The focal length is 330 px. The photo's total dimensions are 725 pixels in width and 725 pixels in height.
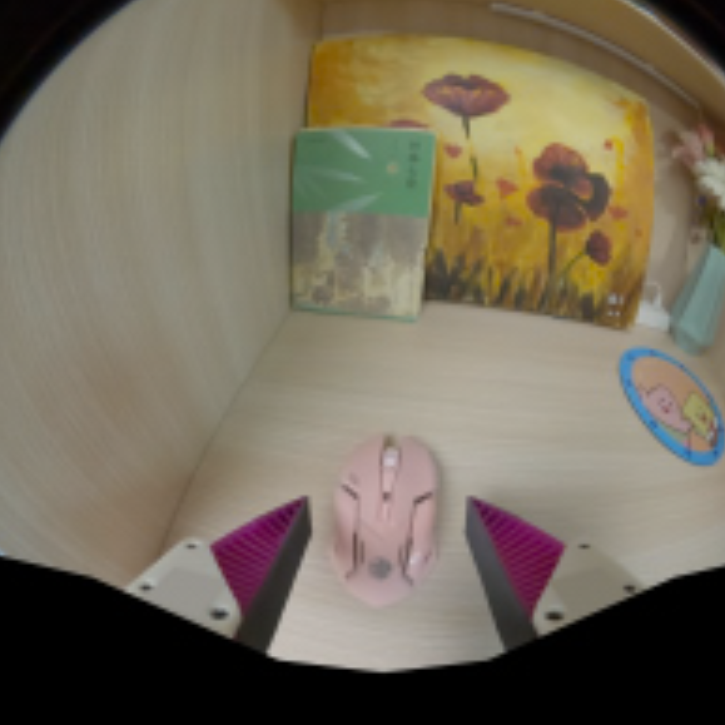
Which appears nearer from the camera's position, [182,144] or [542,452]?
[182,144]

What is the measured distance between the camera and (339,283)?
0.40 m

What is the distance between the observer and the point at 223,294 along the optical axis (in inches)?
10.87

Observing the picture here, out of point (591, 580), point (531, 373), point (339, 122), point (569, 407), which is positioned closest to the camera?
point (591, 580)

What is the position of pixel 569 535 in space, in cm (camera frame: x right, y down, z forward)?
(15.2, 12.9, 18.3)

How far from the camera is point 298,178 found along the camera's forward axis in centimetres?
35.0

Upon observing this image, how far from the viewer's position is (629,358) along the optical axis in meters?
0.33

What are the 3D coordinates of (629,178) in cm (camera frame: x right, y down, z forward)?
(35.5, -25.9, 27.2)

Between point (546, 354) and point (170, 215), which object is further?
point (546, 354)

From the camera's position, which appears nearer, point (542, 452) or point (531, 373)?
point (542, 452)

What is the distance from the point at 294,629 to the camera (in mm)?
149

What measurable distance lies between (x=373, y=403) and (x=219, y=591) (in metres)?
0.24

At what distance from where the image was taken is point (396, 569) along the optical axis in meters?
0.16

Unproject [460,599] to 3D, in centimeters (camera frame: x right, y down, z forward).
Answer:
(6.0, 15.0, 16.1)

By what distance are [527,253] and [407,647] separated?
1.420 ft

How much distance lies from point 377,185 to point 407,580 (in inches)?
14.70

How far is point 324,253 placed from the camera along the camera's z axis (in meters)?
0.39

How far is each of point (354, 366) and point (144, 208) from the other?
0.25 m

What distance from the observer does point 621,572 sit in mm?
60

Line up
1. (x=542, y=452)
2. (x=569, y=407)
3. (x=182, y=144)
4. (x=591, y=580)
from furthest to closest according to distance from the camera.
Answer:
(x=569, y=407), (x=542, y=452), (x=182, y=144), (x=591, y=580)

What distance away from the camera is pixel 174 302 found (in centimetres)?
21.2

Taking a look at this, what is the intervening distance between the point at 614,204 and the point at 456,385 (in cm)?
33.9

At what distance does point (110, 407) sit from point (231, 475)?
0.12m
